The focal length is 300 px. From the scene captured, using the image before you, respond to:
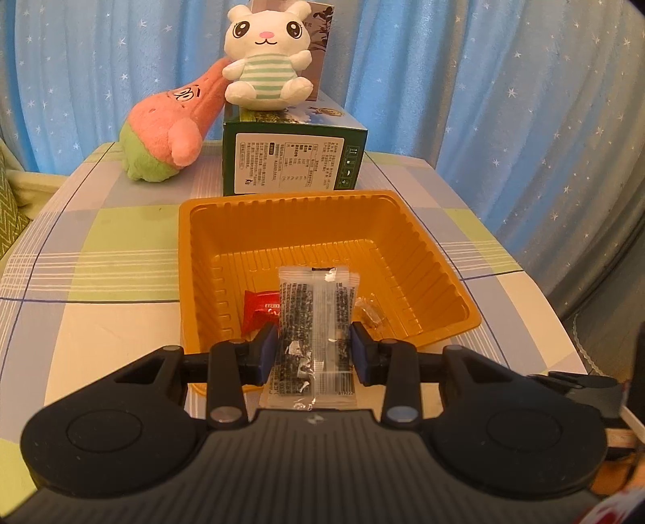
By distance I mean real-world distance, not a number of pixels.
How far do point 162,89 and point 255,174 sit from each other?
0.485 meters

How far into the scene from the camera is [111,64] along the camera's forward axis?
0.564 m

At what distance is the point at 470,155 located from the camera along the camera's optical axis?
2.472ft

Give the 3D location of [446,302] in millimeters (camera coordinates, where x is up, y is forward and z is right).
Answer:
(-51, 299, 142)

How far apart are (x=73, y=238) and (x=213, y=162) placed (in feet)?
0.934

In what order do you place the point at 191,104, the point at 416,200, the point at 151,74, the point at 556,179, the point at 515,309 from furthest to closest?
the point at 556,179 → the point at 151,74 → the point at 416,200 → the point at 191,104 → the point at 515,309

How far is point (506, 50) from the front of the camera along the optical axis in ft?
1.704

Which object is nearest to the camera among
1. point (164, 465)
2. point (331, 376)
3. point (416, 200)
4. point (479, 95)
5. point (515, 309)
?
point (164, 465)

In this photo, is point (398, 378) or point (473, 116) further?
point (473, 116)

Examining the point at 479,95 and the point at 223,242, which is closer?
the point at 223,242

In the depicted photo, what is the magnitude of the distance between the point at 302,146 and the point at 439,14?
1.644ft

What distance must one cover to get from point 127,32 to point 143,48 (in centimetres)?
7.7

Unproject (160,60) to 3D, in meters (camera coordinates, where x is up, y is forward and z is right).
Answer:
(0.484, 0.559, -0.384)

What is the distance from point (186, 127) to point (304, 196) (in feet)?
0.731

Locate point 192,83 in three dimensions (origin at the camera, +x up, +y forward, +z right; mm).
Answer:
(299, 431, -213)

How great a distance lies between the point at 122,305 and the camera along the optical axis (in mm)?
272

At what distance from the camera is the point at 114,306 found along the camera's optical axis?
269mm

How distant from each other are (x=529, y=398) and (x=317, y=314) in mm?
110

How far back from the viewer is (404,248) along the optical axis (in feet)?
1.174

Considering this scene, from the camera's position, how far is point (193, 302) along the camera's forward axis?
0.733ft

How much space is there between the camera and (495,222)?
889 millimetres

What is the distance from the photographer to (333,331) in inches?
5.76

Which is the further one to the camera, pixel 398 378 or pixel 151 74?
pixel 151 74
